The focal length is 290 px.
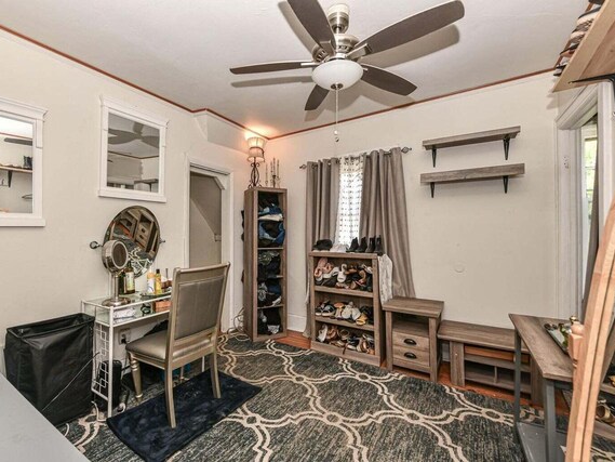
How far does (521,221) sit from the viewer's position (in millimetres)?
2641

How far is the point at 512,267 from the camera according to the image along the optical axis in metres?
2.67

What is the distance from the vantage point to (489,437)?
184cm

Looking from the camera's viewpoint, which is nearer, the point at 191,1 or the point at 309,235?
the point at 191,1

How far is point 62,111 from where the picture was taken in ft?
6.86

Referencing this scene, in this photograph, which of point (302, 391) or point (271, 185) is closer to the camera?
point (302, 391)

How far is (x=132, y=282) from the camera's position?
7.96ft

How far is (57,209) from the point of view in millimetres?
2059

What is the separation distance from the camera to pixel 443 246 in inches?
116

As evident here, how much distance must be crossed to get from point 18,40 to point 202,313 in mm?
2258

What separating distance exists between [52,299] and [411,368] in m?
2.97

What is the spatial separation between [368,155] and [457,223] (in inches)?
46.3

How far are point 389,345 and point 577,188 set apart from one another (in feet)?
6.55

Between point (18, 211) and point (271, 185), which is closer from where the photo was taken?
point (18, 211)

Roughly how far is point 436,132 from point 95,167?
316cm

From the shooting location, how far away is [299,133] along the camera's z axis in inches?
150

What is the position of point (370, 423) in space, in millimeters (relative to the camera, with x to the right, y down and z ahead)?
(415, 1289, 1948)

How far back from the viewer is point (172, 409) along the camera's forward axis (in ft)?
5.98

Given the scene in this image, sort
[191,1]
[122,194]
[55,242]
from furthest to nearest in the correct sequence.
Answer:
[122,194] > [55,242] > [191,1]

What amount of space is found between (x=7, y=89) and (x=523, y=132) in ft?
13.1

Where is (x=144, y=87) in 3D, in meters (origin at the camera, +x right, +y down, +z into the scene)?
(-1.53, -1.34, 2.61)

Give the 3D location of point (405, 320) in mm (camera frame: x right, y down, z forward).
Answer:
(980, 902, 2940)

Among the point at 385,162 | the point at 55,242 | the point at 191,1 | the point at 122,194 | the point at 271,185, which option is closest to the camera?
the point at 191,1
